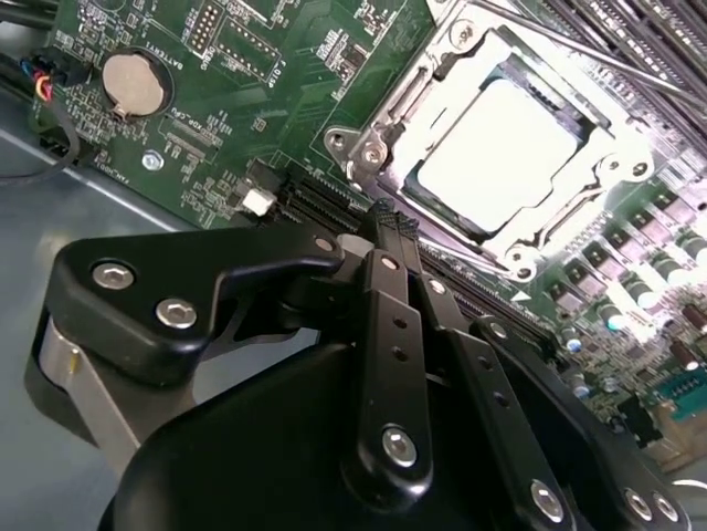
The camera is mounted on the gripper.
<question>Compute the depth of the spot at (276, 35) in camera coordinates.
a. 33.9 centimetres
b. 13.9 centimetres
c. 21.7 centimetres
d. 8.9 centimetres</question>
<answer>b</answer>
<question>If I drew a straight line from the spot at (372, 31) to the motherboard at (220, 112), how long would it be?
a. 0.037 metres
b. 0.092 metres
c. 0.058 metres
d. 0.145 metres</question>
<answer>c</answer>
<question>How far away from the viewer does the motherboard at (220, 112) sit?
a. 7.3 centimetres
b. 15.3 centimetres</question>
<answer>b</answer>
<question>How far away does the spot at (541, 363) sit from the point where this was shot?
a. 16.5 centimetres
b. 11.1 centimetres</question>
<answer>b</answer>
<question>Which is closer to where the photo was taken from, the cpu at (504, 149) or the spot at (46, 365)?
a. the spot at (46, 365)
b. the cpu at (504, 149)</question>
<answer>a</answer>
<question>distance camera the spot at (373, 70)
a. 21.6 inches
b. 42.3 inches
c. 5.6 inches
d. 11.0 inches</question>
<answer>c</answer>
